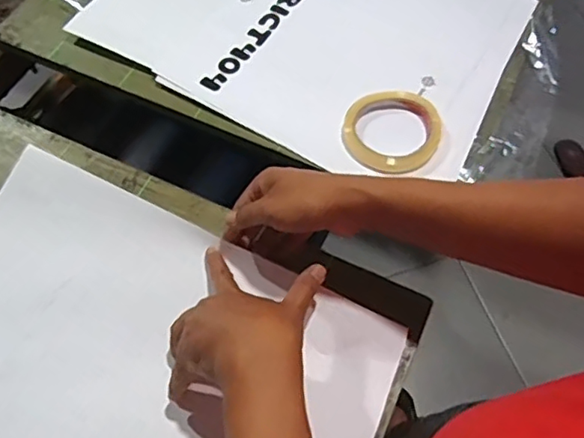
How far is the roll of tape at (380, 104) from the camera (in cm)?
61.5
